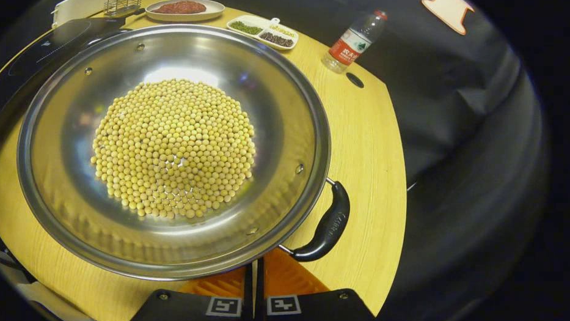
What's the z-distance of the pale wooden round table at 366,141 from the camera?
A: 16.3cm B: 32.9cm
B: 32.9cm
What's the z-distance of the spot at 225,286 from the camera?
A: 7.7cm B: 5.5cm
A: 7.7cm
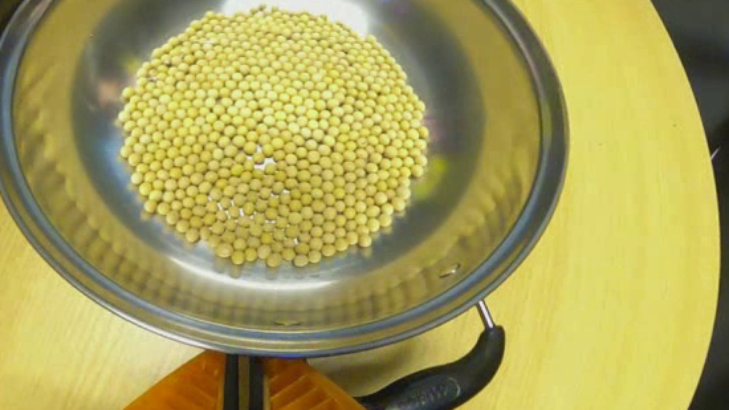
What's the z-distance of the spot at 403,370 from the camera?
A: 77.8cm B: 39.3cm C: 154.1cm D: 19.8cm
D: 19.8cm
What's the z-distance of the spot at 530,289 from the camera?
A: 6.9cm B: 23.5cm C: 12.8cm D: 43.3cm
B: 23.5cm
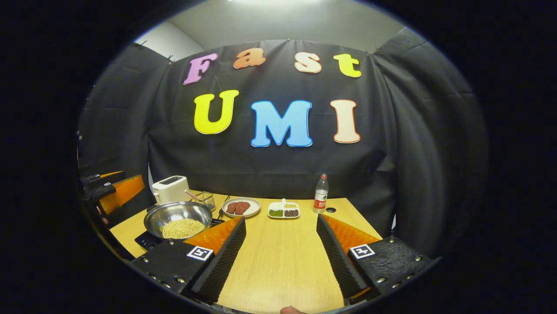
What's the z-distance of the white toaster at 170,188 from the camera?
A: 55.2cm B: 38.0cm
A: 55.2cm
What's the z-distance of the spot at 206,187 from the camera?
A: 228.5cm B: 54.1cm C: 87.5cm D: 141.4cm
C: 87.5cm
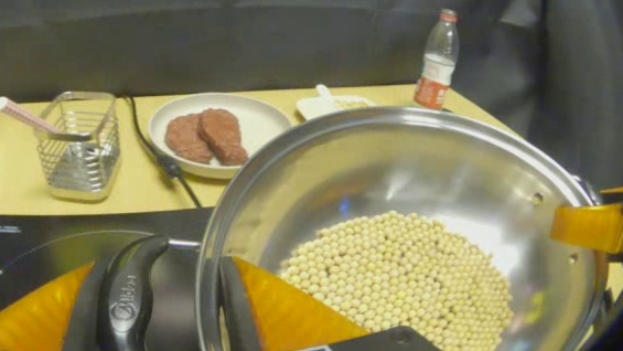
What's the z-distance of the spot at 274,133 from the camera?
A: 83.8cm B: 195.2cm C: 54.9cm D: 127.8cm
C: 54.9cm
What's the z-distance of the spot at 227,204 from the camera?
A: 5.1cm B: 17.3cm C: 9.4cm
B: 17.3cm
